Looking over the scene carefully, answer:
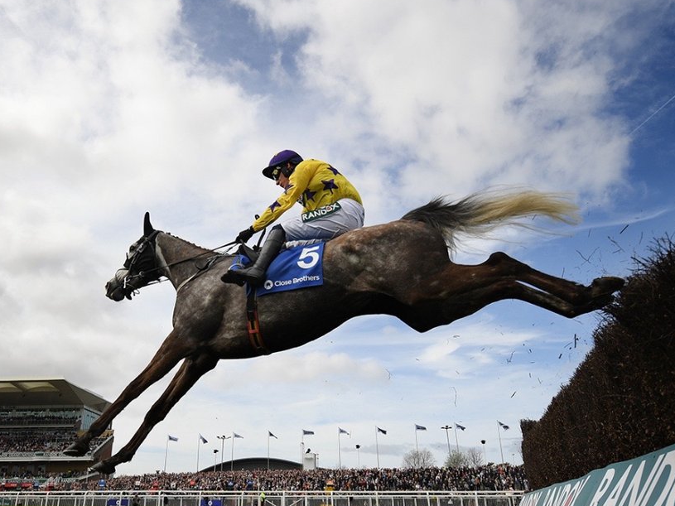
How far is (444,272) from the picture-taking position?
5.85 meters

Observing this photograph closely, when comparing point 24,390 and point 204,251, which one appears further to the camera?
point 24,390

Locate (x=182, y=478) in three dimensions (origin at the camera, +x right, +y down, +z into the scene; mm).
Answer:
(-12576, 18266, 45053)

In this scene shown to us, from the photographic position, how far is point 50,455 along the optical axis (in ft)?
178

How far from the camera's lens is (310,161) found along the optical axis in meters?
6.72

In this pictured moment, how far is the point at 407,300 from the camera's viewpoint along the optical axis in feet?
19.1

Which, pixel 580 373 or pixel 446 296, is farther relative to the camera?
pixel 580 373

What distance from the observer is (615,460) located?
9.42 m

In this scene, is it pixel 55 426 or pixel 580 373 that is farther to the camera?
pixel 55 426

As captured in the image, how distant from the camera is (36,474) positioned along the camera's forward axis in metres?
55.1

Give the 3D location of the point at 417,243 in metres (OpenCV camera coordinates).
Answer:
(0.81, -0.09, 6.02)

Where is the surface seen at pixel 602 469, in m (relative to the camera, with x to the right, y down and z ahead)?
(3.15, 2.60, 7.06)

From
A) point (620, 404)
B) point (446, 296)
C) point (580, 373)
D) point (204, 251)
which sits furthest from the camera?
point (580, 373)

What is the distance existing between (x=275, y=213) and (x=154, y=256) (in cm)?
215

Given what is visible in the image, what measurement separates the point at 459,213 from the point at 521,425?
18033 millimetres

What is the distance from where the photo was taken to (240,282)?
607 centimetres

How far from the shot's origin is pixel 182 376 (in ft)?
21.5

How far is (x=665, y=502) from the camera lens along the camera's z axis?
15.2 ft

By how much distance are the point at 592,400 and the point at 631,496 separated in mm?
5244

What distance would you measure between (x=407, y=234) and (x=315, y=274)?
1.05 meters

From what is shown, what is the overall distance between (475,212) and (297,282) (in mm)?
2189

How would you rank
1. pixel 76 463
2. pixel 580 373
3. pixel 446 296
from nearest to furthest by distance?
1. pixel 446 296
2. pixel 580 373
3. pixel 76 463

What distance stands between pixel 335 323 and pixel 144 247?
3071 millimetres
